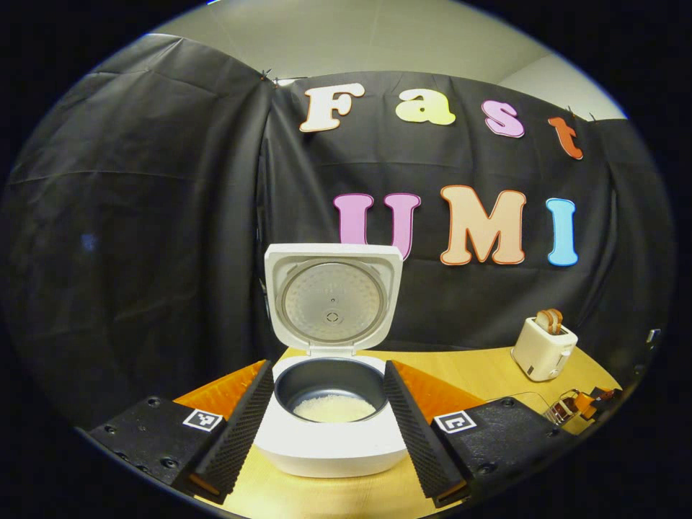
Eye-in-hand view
Give the depth of pixel (169, 272) relative to the camera. In inches, please.
Estimated at 18.7 in.
What's the distance to pixel (413, 163) from the camera position (inches)?
The camera is 26.9 in from pixel (413, 163).
Camera distance of pixel (235, 295) (inches)?
The depth is 27.6 in.
how far away is pixel (193, 291) from the camera in this shot
In inches, please.
Roughly 22.2 in from the viewpoint.
distance camera pixel (175, 213)
In inches, please.
It's about 18.8 in away.
Depth to pixel (158, 240), please. In inches, please.
That's 17.3 in.
